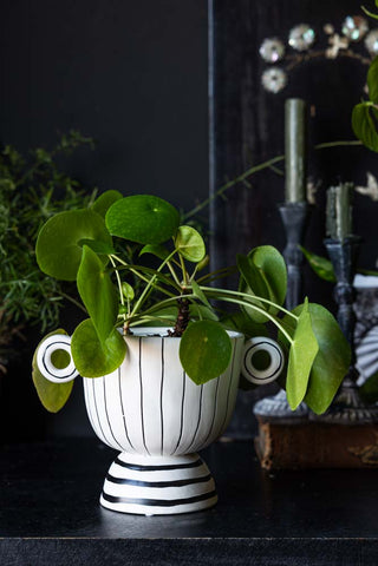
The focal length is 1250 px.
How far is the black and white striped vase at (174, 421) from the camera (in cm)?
110.5
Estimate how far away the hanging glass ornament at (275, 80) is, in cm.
144.6
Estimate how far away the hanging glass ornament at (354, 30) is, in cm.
144.1
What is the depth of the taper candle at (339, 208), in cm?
131.4
